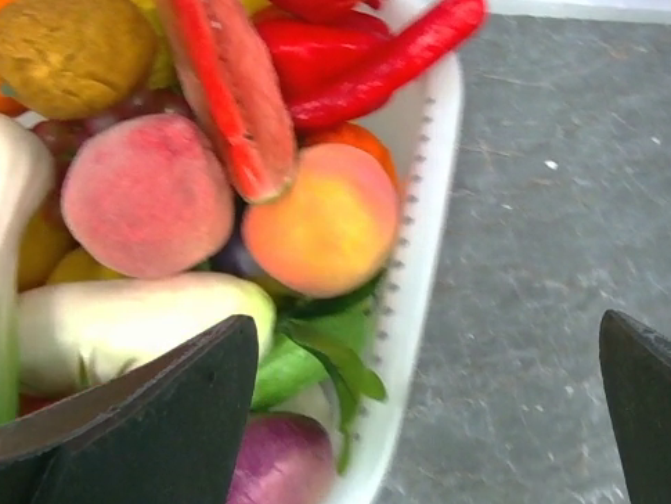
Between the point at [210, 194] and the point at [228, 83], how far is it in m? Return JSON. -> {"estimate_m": 0.049}
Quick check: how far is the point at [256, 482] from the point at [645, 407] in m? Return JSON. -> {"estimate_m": 0.204}
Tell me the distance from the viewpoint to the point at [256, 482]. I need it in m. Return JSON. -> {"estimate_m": 0.274}
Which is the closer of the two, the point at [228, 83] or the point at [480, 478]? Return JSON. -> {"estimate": "point at [228, 83]"}
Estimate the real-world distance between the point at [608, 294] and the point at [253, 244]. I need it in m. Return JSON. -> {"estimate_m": 0.278}
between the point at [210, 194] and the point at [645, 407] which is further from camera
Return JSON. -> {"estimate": "point at [210, 194]"}
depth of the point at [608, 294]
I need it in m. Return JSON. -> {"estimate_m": 0.427}
